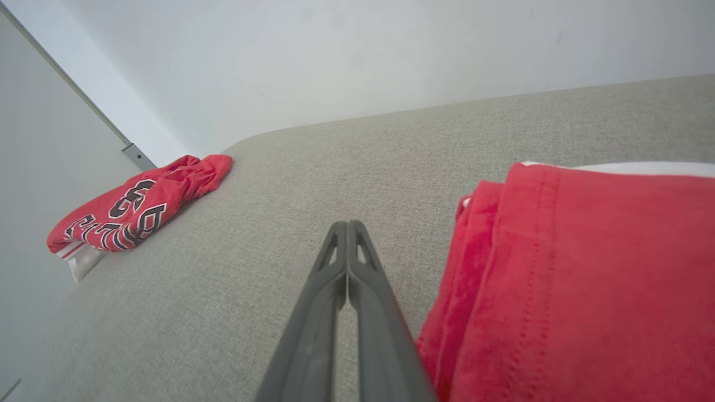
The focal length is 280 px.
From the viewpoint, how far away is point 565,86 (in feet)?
1.226

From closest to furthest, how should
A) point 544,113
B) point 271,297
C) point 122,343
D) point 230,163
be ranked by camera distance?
point 271,297 < point 544,113 < point 122,343 < point 230,163

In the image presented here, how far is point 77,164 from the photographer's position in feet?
2.586

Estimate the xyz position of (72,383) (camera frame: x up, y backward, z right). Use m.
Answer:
(-0.145, -0.229, -0.257)

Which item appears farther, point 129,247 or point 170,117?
point 170,117

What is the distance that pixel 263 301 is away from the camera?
183 mm

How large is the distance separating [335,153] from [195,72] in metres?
0.635

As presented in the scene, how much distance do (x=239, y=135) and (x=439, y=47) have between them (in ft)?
1.961

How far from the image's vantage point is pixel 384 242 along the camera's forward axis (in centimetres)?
17.3

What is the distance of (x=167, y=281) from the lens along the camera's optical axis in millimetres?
254

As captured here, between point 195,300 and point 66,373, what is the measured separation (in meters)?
0.174

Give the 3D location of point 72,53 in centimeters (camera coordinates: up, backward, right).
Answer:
(50.1, -74.4, -84.0)

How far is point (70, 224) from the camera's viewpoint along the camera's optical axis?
0.361 metres

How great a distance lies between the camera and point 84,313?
0.294m

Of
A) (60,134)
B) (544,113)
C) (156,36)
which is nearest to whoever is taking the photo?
(544,113)

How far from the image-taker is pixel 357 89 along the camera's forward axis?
0.520m

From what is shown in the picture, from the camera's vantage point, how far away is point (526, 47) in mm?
362

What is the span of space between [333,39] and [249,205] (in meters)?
0.364

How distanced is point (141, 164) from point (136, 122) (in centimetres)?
14.5

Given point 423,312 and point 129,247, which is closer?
point 423,312

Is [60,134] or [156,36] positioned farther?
[60,134]

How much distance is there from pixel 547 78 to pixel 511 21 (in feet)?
0.306

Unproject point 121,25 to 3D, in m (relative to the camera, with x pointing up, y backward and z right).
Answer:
(0.517, -0.670, -0.616)
